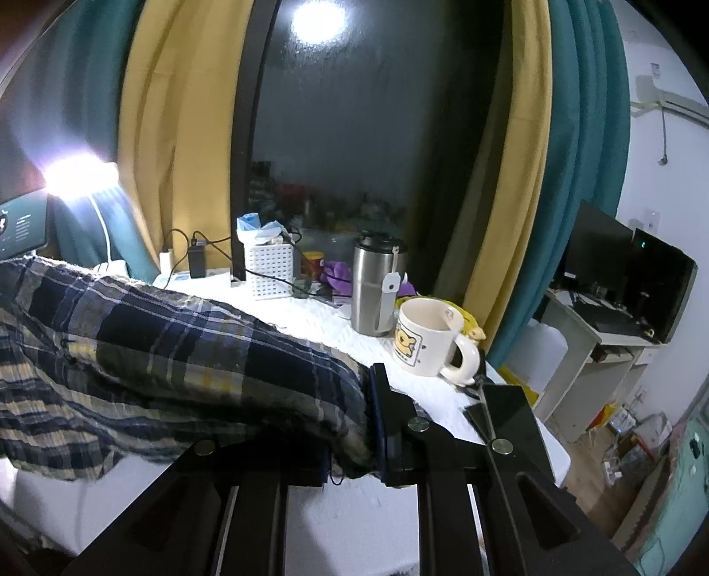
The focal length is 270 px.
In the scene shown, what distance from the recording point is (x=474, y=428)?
0.965 ft

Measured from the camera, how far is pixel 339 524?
188mm

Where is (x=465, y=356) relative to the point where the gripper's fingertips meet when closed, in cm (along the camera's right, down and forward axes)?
(14.8, 3.2, 20.5)

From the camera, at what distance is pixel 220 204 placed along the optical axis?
50.3 cm

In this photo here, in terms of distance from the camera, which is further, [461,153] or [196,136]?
[461,153]

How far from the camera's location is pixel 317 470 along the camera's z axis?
0.06 m

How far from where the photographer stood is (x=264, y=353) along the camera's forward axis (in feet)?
0.27

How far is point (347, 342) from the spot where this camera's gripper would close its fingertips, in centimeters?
31.2

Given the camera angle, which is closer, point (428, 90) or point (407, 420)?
point (407, 420)

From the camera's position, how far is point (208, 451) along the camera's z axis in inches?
2.40

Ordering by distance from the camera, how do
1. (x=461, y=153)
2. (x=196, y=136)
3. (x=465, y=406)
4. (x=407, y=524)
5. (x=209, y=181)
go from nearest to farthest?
(x=407, y=524), (x=465, y=406), (x=196, y=136), (x=209, y=181), (x=461, y=153)

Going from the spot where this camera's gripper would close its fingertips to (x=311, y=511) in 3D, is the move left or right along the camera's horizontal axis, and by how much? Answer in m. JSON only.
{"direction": "left", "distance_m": 0.038}

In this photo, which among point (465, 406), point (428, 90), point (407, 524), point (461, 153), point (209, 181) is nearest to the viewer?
point (407, 524)

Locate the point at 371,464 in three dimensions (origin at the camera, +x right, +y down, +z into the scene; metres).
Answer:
(0.006, 0.051, 0.077)

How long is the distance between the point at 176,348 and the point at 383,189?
658 millimetres

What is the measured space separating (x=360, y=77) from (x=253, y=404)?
27.77 inches

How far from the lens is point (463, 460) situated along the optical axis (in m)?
0.06

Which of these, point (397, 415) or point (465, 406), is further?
point (465, 406)

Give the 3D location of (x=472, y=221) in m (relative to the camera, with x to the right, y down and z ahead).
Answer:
(0.316, -0.218, 0.647)

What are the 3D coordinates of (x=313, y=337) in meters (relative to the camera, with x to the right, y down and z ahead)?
(-0.064, 0.055, 0.443)

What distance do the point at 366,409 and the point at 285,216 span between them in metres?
0.59

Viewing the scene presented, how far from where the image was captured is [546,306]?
2.853ft

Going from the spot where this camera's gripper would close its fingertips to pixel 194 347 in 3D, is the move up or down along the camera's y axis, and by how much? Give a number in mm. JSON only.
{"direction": "up", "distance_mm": 24}

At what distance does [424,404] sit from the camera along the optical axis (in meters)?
0.33

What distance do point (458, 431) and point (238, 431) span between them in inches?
11.78

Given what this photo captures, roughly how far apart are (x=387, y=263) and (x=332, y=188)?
1.049ft

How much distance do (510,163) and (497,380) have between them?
0.49 meters
